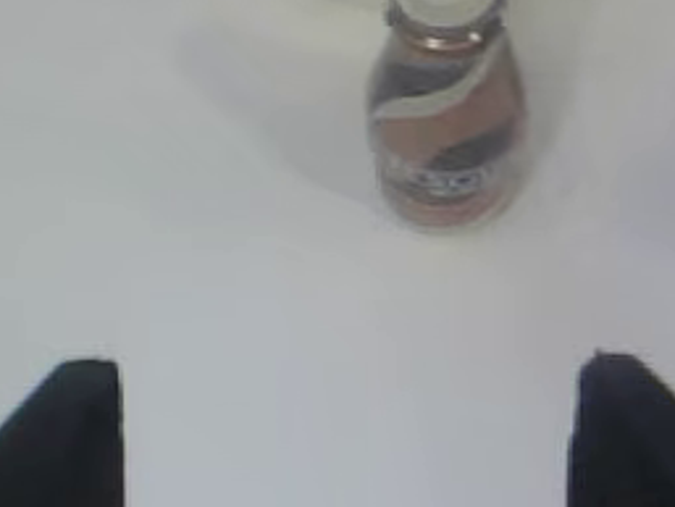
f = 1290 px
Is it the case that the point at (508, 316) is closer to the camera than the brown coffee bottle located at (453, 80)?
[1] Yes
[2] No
[2]
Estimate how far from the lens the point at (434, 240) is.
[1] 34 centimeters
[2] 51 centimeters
[2]
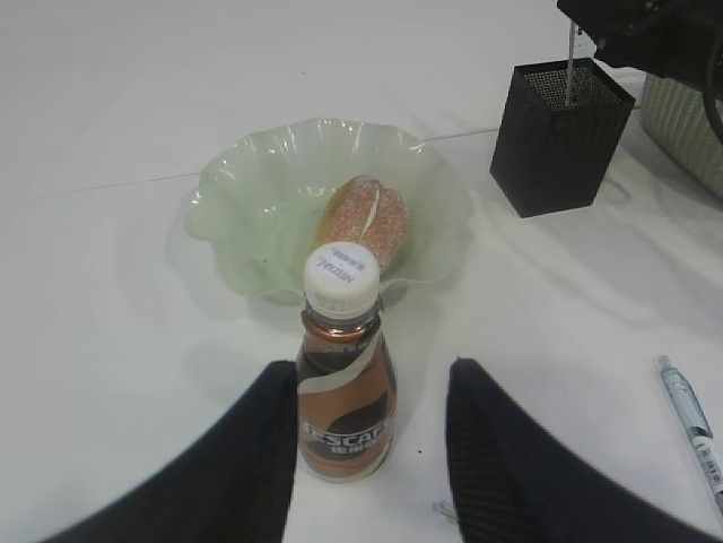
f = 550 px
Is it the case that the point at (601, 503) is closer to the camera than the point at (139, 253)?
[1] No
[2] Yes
[2]
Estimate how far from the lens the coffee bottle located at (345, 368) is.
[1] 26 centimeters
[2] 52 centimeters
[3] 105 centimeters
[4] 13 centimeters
[1]
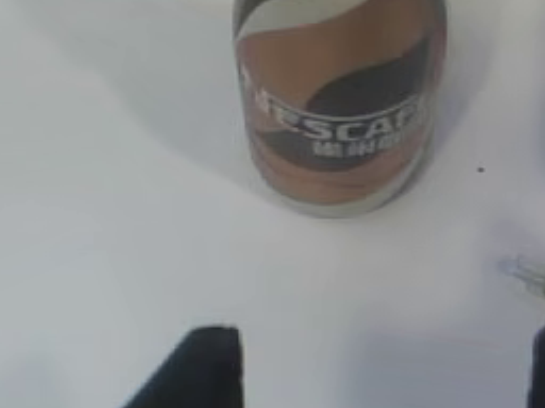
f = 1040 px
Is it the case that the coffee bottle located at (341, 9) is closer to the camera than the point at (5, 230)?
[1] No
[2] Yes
[2]
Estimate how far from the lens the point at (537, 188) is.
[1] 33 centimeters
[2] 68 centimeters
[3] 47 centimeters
[1]
